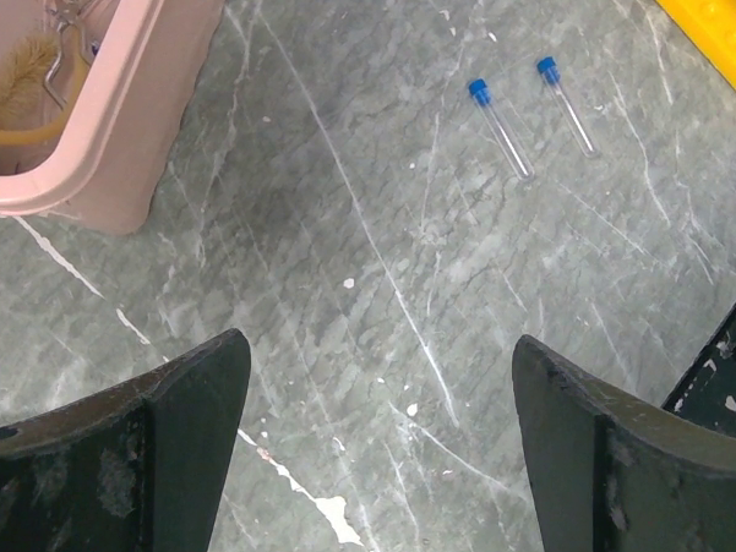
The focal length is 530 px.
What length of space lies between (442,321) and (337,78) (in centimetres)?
19.3

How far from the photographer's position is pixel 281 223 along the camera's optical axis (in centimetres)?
36.7

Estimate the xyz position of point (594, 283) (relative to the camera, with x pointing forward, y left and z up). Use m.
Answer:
(0.378, -0.167, -0.005)

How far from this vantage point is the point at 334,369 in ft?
1.15

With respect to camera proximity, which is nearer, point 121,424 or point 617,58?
point 121,424

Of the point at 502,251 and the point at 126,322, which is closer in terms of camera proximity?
the point at 126,322

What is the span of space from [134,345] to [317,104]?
20.6 centimetres

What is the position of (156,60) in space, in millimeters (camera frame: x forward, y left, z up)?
(271, 106, 108)

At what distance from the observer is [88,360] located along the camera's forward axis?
1.114ft

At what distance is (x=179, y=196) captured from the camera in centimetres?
36.4

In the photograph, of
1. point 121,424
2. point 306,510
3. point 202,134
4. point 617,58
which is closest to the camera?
point 121,424

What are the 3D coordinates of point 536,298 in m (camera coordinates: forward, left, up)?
(0.372, -0.122, -0.016)

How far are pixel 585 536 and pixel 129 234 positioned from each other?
340 mm

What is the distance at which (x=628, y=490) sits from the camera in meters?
0.07

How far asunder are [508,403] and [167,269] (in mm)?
245

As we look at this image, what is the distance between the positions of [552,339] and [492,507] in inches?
4.76

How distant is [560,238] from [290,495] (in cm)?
25.7

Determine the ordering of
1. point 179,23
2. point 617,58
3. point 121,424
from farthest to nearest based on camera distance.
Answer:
point 617,58 → point 179,23 → point 121,424

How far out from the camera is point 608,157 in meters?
0.40

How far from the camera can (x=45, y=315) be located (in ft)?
1.12

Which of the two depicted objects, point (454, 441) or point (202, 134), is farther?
point (202, 134)

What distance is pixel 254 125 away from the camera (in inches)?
14.89

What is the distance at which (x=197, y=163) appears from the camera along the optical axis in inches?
14.56
